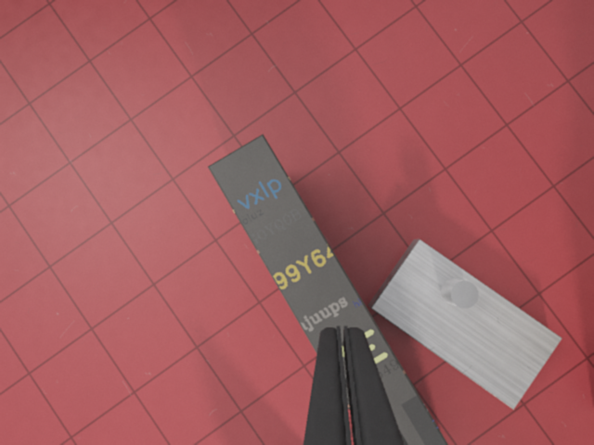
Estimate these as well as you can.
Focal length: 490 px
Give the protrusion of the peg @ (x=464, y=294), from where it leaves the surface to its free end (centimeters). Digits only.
2.1
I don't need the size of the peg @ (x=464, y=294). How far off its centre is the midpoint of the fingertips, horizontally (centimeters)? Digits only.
7.4
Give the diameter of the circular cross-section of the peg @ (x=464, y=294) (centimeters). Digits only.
1.5
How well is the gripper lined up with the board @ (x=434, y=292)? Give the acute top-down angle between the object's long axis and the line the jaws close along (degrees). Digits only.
36
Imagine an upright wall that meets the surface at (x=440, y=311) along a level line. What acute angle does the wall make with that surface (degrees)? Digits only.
90
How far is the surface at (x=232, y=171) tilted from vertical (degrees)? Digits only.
90
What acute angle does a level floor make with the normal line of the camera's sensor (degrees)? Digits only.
86
